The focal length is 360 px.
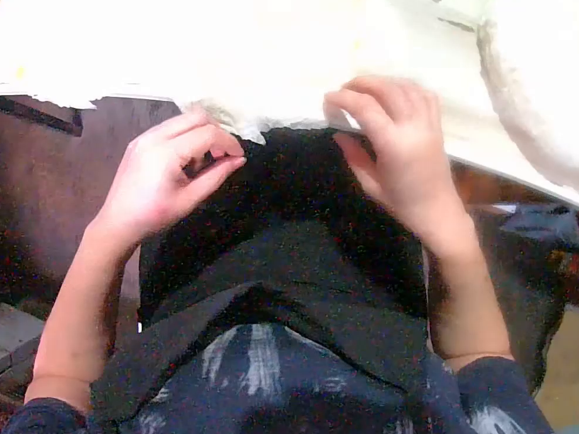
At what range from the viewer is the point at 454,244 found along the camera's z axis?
270 mm

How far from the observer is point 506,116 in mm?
292

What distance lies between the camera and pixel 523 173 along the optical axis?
0.984 ft

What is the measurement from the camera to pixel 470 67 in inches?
11.84

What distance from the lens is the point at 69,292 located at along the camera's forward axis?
26.1 centimetres

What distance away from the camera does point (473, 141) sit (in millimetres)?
300

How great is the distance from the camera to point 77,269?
0.858ft

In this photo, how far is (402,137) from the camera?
238 millimetres

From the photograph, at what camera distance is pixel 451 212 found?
0.866 ft
